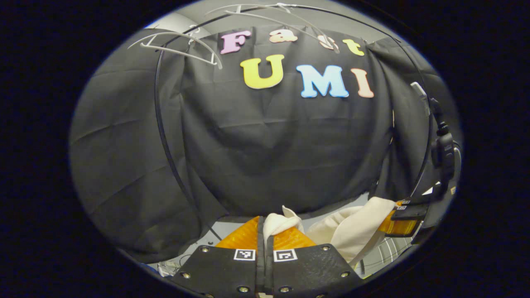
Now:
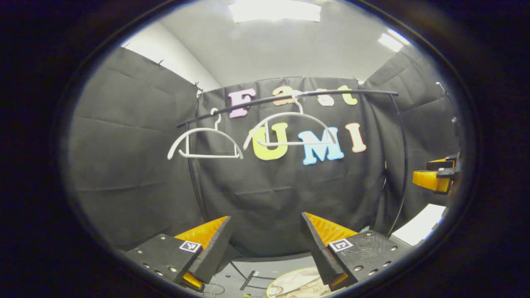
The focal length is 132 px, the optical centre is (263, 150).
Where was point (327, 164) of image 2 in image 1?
[329, 101]
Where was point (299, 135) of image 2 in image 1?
[298, 67]
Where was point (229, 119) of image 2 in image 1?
[220, 56]
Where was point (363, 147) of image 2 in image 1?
[371, 94]
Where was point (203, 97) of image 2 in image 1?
[195, 43]
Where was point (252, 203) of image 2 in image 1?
[238, 139]
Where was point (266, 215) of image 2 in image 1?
[254, 155]
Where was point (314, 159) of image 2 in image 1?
[314, 93]
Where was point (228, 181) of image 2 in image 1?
[212, 115]
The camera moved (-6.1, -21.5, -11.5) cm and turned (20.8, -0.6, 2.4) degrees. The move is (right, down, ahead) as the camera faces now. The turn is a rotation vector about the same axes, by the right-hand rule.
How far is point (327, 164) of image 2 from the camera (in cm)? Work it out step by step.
Match in image 1: (329, 101)
Lens distortion: too large to triangulate
Depth by eye: about 87.9 cm
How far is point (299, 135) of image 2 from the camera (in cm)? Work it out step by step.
Match in image 1: (298, 67)
Lens distortion: too large to triangulate
Depth by eye: about 99.3 cm
